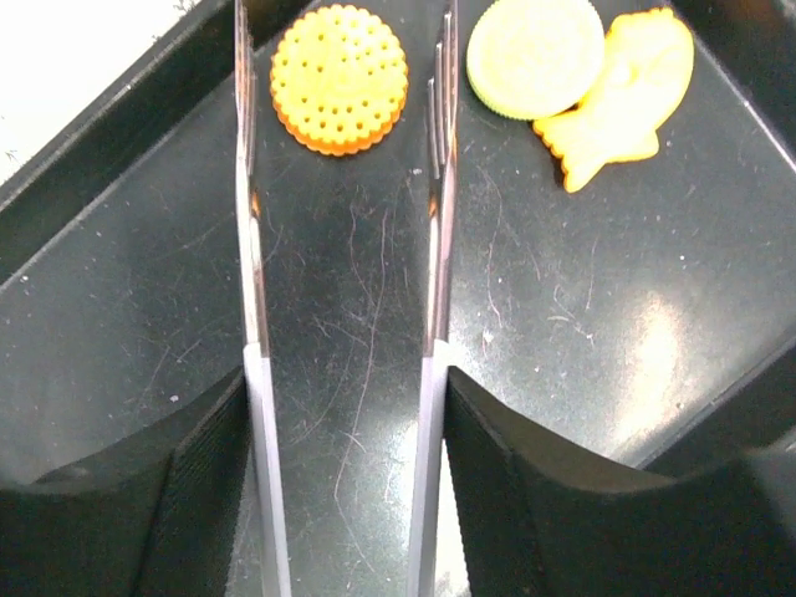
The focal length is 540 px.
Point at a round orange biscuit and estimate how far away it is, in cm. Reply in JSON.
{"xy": [338, 61], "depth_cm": 18.0}
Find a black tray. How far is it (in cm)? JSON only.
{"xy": [668, 322], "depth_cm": 20.0}
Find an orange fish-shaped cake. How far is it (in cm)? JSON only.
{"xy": [602, 133], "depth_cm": 18.1}
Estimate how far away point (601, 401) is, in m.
0.20
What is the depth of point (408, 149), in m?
0.19
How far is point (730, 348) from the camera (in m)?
0.20
